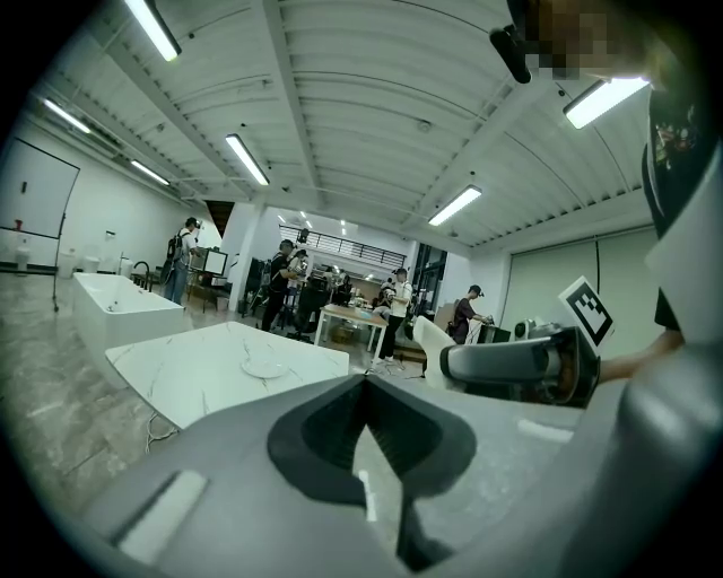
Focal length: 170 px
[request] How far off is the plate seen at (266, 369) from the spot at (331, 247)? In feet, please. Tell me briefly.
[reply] They're about 16.1 feet apart.
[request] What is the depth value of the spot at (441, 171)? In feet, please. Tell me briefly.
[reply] Approximately 6.2 feet.
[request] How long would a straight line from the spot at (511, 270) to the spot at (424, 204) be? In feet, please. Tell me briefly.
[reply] approx 7.3 feet
